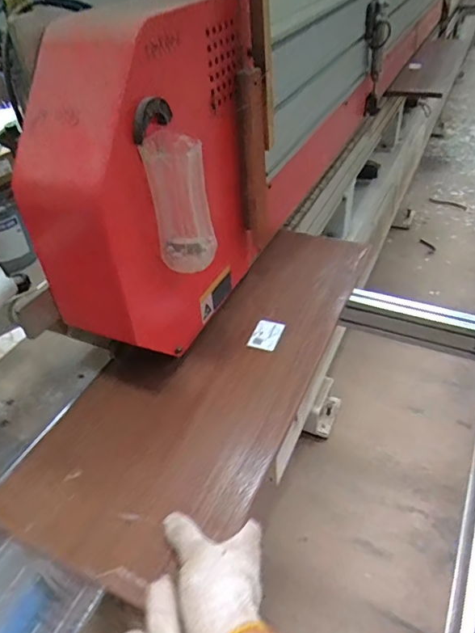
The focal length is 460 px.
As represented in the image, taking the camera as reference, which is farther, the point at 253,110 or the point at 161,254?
the point at 253,110

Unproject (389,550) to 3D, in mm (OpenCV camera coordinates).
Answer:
(454, 696, 1401)

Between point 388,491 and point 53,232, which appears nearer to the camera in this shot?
point 53,232

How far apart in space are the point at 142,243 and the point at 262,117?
0.286m

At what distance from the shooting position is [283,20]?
130.8 cm

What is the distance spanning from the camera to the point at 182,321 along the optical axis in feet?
2.166

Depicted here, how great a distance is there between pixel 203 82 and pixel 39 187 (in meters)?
0.244

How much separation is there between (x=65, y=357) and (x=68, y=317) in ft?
0.431

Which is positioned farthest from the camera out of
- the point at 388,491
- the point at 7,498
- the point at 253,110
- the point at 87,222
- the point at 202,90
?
the point at 388,491

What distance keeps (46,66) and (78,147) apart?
0.101 meters

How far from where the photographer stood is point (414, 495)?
5.011 feet

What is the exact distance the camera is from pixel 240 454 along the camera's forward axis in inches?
22.31

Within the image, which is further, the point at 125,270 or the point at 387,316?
the point at 387,316

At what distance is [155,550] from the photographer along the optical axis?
0.482 m

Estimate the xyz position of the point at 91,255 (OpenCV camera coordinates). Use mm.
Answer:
(-157, -65, 496)

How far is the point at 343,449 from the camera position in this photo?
1656mm

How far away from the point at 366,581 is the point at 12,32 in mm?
1487

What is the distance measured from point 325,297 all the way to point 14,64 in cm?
57.8

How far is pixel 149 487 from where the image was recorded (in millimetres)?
540

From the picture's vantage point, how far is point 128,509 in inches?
20.38

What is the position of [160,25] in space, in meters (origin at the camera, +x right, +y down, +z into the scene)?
(-0.077, -0.288, 0.458)

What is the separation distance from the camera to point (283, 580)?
1.335 m

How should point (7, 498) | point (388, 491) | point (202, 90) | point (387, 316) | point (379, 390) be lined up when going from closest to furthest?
point (7, 498), point (202, 90), point (387, 316), point (388, 491), point (379, 390)
